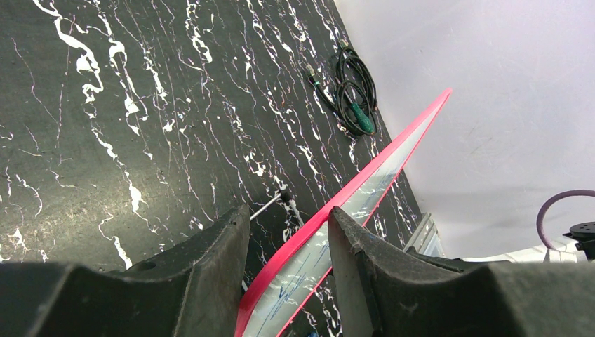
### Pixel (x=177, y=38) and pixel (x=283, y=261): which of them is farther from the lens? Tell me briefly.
Ranking pixel (x=177, y=38) and pixel (x=283, y=261) by depth, the farther comes out as pixel (x=177, y=38).

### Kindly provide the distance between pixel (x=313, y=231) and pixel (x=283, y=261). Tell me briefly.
The segment joining pixel (x=313, y=231) and pixel (x=283, y=261) has a length of 22 mm.

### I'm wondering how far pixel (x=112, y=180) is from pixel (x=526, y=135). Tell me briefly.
Measured point to point, pixel (x=526, y=135) and pixel (x=112, y=180) are 851 mm apart.

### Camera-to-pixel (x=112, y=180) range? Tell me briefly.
In this image, the depth of pixel (x=112, y=180) is roughly 320 mm.

